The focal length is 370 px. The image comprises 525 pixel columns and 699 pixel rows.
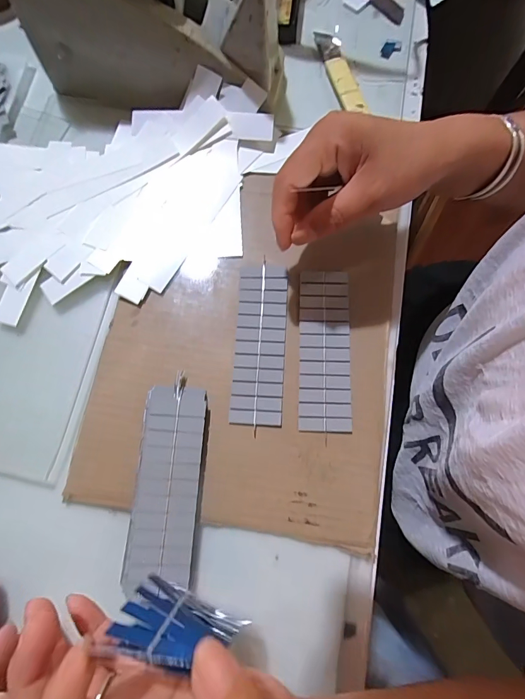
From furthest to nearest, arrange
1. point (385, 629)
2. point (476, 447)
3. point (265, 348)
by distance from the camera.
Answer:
point (385, 629)
point (265, 348)
point (476, 447)

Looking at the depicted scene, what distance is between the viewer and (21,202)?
315mm

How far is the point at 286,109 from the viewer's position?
340mm

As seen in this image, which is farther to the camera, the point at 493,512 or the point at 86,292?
the point at 86,292

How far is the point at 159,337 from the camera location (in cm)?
29.5

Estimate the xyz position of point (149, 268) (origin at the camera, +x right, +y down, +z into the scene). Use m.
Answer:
(-0.094, -0.067, 0.302)

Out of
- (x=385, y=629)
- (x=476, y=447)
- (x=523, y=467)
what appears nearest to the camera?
(x=523, y=467)

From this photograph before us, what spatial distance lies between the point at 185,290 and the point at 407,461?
0.257 meters

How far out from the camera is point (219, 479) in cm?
27.1

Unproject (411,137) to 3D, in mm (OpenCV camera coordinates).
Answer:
(87, -124, 219)

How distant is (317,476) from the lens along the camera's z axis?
27.2cm

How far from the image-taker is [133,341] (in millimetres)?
295

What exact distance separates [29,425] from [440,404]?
326 millimetres

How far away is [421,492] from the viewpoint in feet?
1.169

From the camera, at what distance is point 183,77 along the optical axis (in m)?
0.313

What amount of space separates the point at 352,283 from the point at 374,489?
15.9cm

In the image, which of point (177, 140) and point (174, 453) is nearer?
point (174, 453)

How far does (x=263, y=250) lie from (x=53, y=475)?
240mm

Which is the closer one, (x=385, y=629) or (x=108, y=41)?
(x=108, y=41)

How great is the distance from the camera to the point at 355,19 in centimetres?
37.7

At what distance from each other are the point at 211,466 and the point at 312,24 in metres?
0.441

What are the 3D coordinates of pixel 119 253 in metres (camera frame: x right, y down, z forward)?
(-0.119, -0.080, 0.302)

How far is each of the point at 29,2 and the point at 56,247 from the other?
0.621 feet
